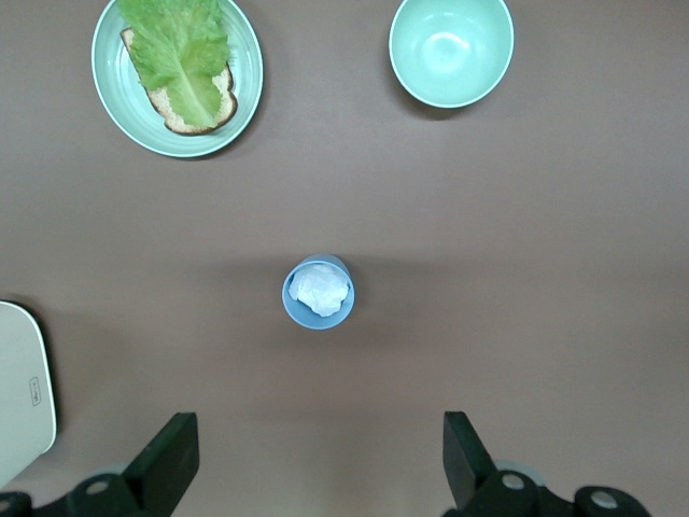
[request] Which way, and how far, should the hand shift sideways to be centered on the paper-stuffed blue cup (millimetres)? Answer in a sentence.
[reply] The lateral shift required before the jaws line up with the paper-stuffed blue cup is 24mm left.
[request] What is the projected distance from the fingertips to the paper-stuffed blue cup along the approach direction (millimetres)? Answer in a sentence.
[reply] The paper-stuffed blue cup lies ahead of the gripper tips, along the gripper axis, by 330mm.
